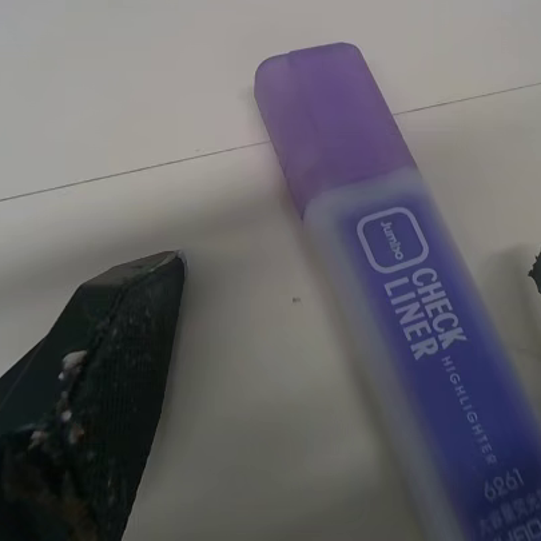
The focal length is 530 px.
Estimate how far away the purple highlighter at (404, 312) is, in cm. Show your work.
True size ≈ 2.5 cm
Edges: (350, 339), (471, 280)
Size in the image = √((471 − 350)² + (339 − 280)²) = 135 px
Distance = focal length × true size / size in the image = 530 × 2.5 / 135 = 9.8 cm
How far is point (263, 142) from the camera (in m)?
0.124
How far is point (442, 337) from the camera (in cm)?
9.2
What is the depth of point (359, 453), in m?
0.098
